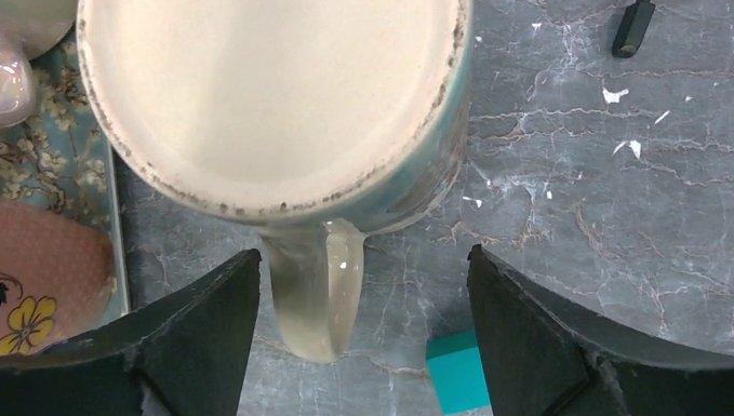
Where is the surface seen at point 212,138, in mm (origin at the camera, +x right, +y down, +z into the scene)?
(-28, -12, 84)

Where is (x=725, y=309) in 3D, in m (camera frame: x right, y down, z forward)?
(0.155, 0.044, 0.199)

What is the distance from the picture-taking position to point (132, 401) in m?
0.07

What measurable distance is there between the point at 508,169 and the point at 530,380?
0.439 feet

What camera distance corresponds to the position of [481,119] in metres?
0.21

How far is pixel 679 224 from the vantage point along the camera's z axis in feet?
0.66

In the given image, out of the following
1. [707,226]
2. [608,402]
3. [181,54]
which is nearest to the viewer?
[608,402]

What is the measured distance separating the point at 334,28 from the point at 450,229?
0.479 ft

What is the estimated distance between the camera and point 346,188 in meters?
0.08

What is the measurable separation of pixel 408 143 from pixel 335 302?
7.6 cm

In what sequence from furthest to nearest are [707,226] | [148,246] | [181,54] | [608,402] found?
[148,246]
[707,226]
[181,54]
[608,402]

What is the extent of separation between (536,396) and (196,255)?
7.24 inches

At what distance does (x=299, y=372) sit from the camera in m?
0.22

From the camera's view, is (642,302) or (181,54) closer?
(181,54)

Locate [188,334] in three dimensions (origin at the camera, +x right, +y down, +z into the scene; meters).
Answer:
(-0.034, 0.024, 0.090)

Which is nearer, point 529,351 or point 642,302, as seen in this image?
point 529,351

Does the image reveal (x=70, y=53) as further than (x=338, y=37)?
Yes

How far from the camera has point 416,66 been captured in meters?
0.08

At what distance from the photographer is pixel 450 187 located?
8.32 inches

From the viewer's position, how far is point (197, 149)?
3.32 inches

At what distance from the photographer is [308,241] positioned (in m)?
0.12

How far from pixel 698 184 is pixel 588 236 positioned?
0.05 metres

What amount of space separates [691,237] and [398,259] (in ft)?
0.42
